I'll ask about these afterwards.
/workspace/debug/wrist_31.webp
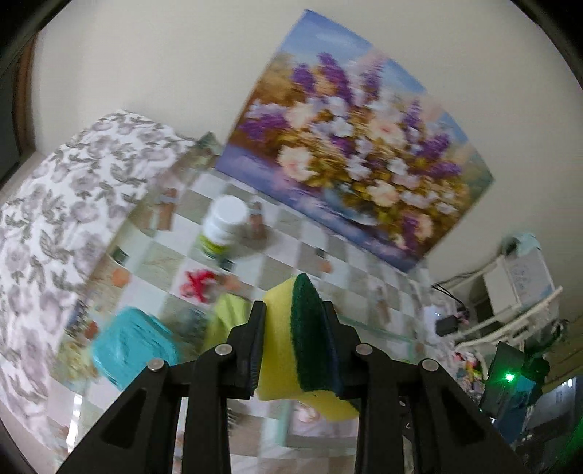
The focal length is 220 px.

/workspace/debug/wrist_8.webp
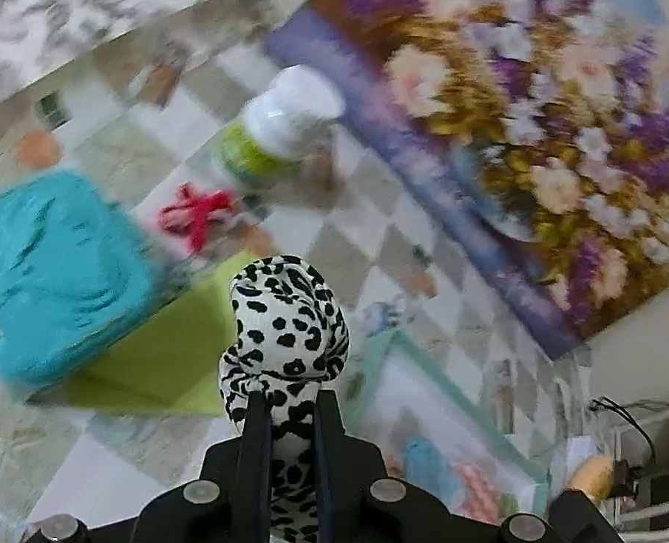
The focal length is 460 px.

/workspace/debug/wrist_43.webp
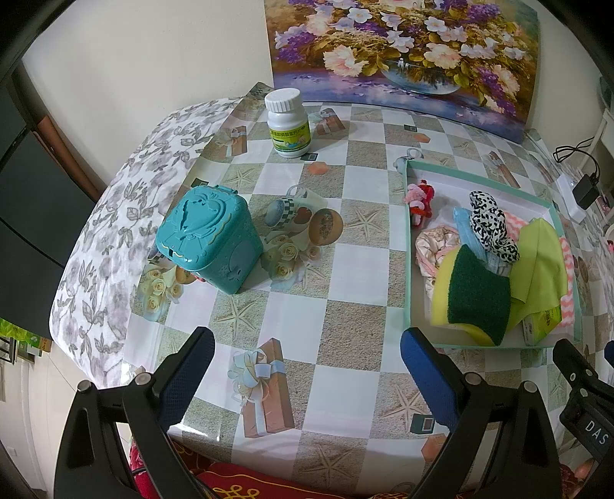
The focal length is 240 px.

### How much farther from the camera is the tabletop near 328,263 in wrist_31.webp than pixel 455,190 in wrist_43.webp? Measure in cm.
18.5 cm

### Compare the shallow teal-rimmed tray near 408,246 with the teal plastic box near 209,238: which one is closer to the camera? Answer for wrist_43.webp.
The teal plastic box

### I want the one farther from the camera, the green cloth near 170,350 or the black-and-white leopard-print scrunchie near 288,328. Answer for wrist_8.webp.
The green cloth

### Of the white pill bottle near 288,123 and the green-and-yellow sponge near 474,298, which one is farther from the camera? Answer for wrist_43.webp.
The white pill bottle

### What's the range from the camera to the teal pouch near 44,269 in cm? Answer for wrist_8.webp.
14.5 cm

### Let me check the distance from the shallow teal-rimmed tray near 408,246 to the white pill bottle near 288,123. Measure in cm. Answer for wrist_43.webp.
21.9 cm

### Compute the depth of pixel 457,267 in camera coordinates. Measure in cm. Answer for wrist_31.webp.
66.4 cm

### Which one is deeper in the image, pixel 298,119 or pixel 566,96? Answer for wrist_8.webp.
Pixel 566,96

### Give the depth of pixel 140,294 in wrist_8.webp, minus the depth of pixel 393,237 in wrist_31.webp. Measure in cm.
-35.3 cm

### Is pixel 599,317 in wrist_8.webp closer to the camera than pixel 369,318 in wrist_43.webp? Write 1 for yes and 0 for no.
0

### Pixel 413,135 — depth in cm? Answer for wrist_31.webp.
36.2 cm

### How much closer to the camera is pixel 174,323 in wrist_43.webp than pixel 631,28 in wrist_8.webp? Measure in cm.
12.9 cm

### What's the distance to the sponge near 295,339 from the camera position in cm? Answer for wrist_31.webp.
9.3 cm

